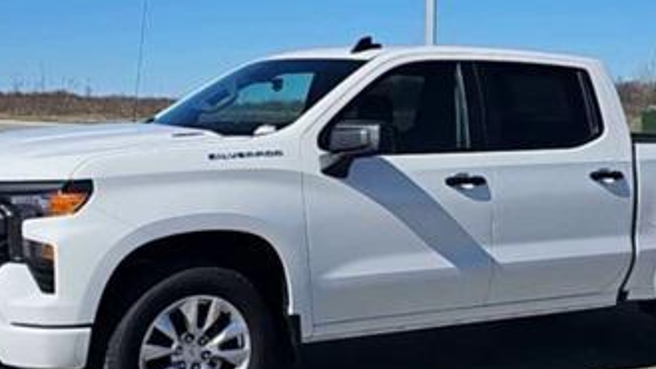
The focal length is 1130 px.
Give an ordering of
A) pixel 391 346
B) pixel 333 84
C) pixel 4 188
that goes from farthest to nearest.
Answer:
pixel 391 346 > pixel 333 84 > pixel 4 188

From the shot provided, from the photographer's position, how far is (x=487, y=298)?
6.39m

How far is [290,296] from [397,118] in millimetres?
1198

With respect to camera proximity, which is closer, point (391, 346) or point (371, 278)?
point (371, 278)

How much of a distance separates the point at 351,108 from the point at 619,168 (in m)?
1.88

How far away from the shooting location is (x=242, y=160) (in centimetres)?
553

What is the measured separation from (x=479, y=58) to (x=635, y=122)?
3516cm

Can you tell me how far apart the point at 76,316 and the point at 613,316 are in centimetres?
530

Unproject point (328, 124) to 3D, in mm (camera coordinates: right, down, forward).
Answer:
(1, -306, 5839)

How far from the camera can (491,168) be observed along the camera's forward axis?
20.8ft

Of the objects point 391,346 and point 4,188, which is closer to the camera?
point 4,188

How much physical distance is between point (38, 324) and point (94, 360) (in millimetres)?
382

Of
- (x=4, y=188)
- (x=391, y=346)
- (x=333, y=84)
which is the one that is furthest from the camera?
(x=391, y=346)

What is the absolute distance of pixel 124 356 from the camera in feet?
17.3

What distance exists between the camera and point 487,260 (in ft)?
20.7

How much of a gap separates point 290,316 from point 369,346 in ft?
7.35

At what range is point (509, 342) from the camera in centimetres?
800

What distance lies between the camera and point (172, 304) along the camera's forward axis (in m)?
5.42

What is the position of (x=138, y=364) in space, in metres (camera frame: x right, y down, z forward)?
(-0.89, 0.85, 5.33)

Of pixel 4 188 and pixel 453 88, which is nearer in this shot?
pixel 4 188

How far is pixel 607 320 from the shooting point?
29.3ft

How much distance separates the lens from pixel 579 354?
25.2ft

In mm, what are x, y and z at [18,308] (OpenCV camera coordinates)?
(-1380, 553, 5079)
